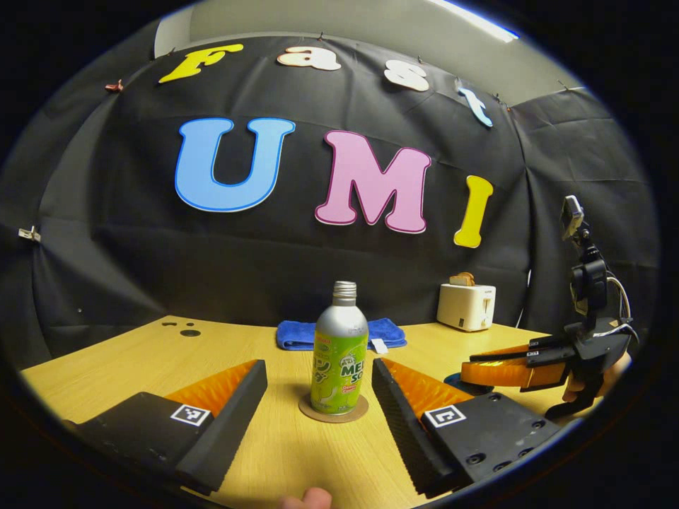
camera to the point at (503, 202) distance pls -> 761 mm
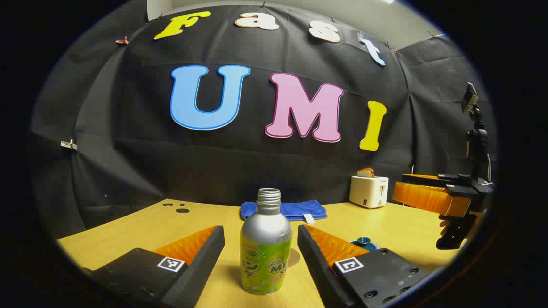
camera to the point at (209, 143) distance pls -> 560 mm
